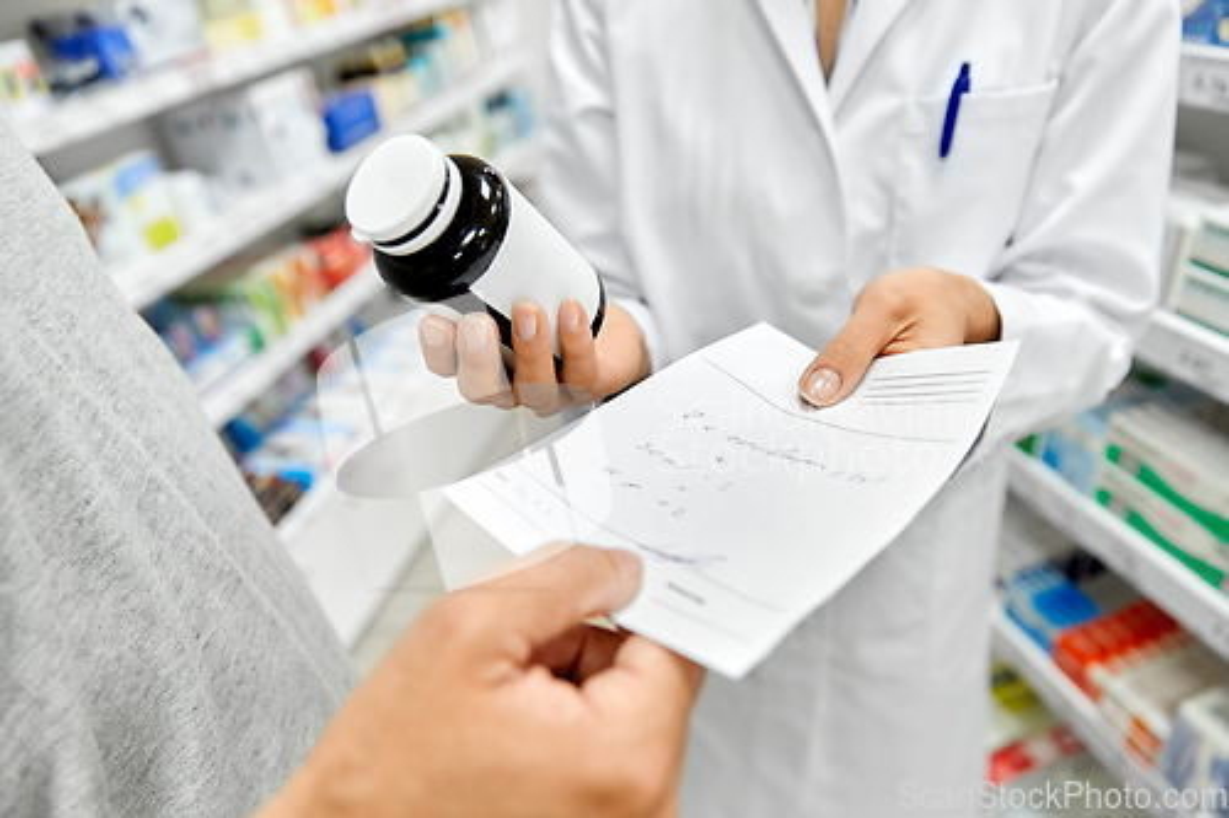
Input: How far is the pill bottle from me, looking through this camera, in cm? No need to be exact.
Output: Approx. 34 centimetres
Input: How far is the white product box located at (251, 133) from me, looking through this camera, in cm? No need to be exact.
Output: Approx. 106 centimetres
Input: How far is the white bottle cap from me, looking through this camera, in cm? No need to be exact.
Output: Approx. 34 centimetres
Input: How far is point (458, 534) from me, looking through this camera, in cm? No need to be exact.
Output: Approx. 36 centimetres
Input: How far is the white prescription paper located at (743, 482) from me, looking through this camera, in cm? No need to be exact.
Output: Approx. 37 centimetres
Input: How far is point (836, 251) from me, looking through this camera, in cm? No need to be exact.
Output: Approx. 55 centimetres
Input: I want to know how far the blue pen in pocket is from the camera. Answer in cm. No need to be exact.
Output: Approx. 52 centimetres
